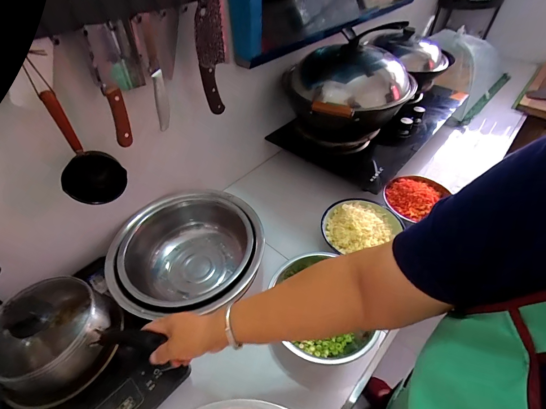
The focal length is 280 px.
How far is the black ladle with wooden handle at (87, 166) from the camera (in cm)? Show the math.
Edge pixels: (38, 94), (125, 188)
True span ≈ 21.1 cm
Span in the image = √((125 - 38)² + (188 - 94)²) = 128 px
Depth = focal length · true span / span in the image = 280 · 21.1 / 128 = 46.2 cm
